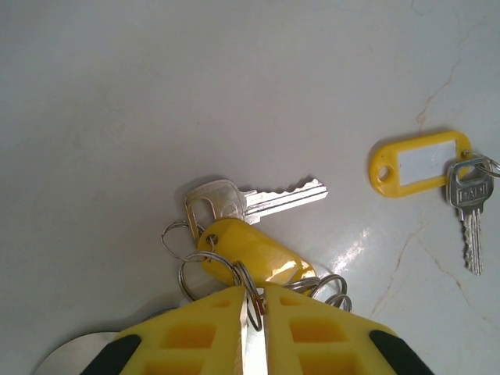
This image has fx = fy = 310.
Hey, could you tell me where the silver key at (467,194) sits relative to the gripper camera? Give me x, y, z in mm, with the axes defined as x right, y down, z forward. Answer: 92, 3, 129
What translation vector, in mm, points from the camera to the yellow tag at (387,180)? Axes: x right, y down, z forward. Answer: 54, -3, 121
